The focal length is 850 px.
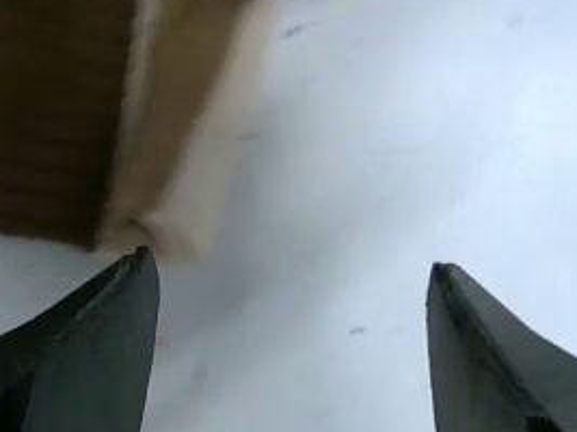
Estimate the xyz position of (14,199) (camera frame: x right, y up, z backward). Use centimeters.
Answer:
(-5.9, 0.4, -18.5)

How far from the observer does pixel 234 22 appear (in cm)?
19.7

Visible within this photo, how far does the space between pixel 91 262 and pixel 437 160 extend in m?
0.104

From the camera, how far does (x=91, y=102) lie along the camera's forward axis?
0.192 metres

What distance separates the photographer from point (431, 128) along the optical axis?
0.802ft

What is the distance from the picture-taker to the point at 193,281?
211 millimetres

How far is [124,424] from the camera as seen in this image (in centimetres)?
12.9

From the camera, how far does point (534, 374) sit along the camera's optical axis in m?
0.093

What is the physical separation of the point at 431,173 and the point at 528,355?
0.488 feet

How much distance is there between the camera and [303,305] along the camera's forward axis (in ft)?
0.743

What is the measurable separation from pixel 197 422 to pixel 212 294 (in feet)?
0.104

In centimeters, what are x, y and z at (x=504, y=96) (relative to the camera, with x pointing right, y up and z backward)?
(6.7, 3.7, -25.8)

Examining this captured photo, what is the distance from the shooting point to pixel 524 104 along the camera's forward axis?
26.2 cm

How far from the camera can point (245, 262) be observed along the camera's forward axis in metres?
0.217

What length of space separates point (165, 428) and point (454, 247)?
0.099 m

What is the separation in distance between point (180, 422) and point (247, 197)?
0.058 meters

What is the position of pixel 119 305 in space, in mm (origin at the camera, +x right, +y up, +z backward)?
(-24, -13, -125)

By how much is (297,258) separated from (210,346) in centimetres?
3.2
